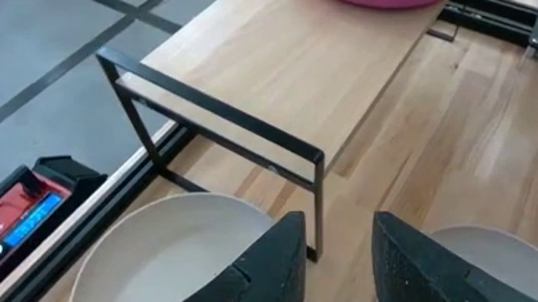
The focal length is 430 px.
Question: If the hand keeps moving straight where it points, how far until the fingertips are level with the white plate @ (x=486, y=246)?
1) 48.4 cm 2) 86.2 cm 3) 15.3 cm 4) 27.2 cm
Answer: 4) 27.2 cm

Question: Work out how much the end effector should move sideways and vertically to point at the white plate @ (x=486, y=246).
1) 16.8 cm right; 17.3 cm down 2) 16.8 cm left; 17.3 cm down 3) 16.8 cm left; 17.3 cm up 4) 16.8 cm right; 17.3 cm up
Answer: 1) 16.8 cm right; 17.3 cm down

